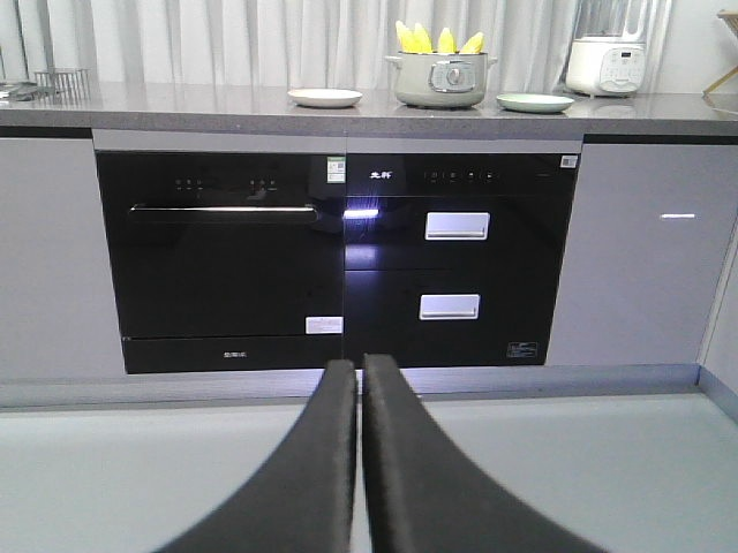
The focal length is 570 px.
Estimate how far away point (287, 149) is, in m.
1.370
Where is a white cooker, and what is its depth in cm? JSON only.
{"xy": [605, 65], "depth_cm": 176.0}
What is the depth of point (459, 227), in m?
1.480
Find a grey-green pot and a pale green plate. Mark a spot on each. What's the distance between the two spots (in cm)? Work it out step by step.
Grey-green pot: at (438, 81), depth ≈ 141.4 cm
Pale green plate: at (536, 103), depth ≈ 141.2 cm
Offset across the image ≈ 24.5 cm
Depth offset = 141.4 - 141.2 = 0.2 cm
Distance = √(offset across the image² + depth offset²) = √(24.5² + 0.2²) = 24.5 cm
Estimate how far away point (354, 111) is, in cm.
144.2
